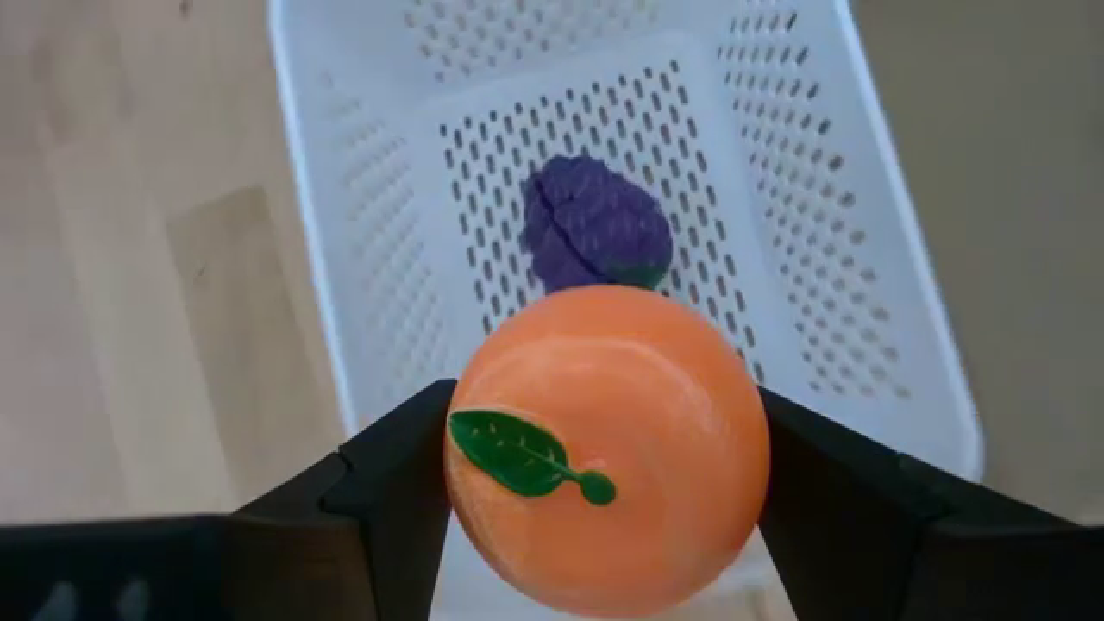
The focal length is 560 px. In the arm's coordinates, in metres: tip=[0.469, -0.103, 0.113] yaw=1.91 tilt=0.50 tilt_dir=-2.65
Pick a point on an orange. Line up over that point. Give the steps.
Orange: at (608, 364)
Where the gripper would land: (608, 412)
Gap right in the image: about 0.000 m
Gap up in the image: about 0.007 m
Image right, in the arm's axes = (cos(yaw), sin(yaw)) = (cos(1.91), sin(1.91)) = (-0.333, 0.943)
Image up, in the arm's axes = (-sin(yaw), cos(yaw)) = (-0.943, -0.333)
Move = gap right * image right + gap up * image up = 0.000 * (-0.333, 0.943) + 0.007 * (-0.943, -0.333) = (-0.007, -0.002) m
New position = tip + move = (0.469, -0.103) + (-0.007, -0.002) = (0.462, -0.105) m
Distance to move = sqrt((-0.007)^2 + (-0.002)^2) = 0.007 m
Lined up before moving (within 0.02 m)? 0.007 < 0.02, so yes
